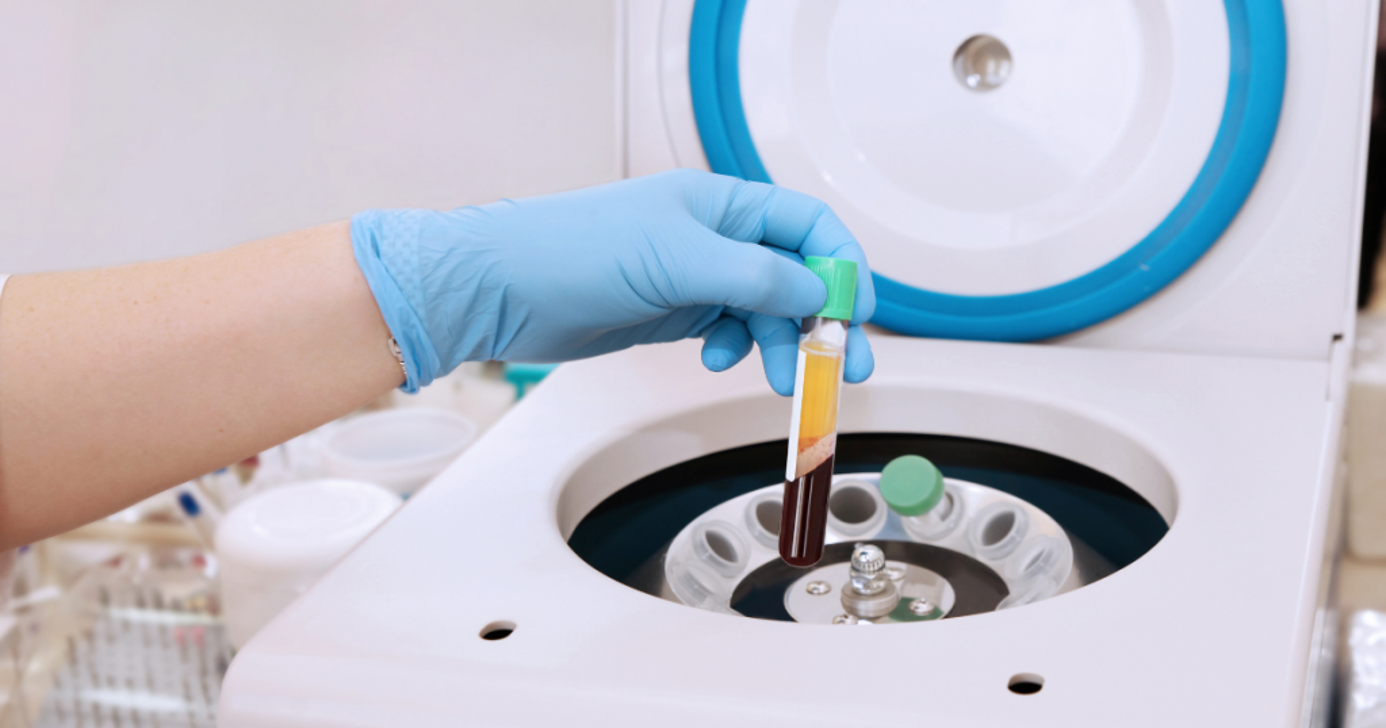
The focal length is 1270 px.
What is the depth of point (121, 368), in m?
0.385
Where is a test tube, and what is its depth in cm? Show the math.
Location: (815, 414)
Opposite edges: (796, 564), (834, 260)
Size in the image = sqrt((834 - 796)^2 + (564 - 260)^2) = 306 px
True size: about 9.5 cm
Distance from the camera = focal length * true size / size in the image = 1270 * 9.5 / 306 = 39.4 cm
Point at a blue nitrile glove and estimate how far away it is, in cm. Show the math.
Location: (609, 274)
Opposite edges: (367, 282), (866, 269)
Size in the image = sqrt((866 - 367)^2 + (282 - 269)^2) = 499 px
True size: about 16.6 cm
Distance from the camera = focal length * true size / size in the image = 1270 * 16.6 / 499 = 42.2 cm
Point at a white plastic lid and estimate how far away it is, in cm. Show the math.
Location: (299, 528)
Opposite edges: (218, 556), (398, 497)
Size in the image = sqrt((398 - 218)^2 + (556 - 497)^2) = 189 px
True size: about 8.4 cm
Distance from the camera = focal length * true size / size in the image = 1270 * 8.4 / 189 = 56.4 cm
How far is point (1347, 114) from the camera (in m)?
0.484
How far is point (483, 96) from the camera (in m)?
0.621
